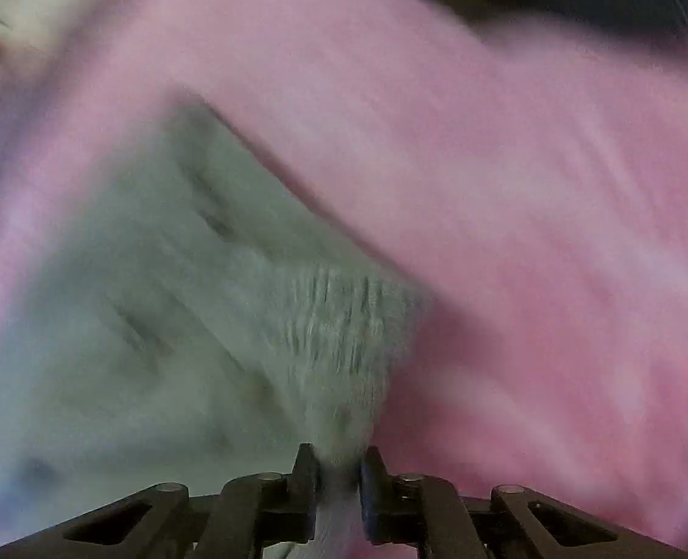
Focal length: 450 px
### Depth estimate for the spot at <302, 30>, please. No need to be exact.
32 cm

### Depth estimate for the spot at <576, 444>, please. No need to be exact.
16 cm

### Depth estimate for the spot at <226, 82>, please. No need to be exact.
35 cm

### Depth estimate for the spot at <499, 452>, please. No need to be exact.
18 cm

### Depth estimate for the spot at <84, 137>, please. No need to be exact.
45 cm

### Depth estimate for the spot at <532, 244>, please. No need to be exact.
20 cm

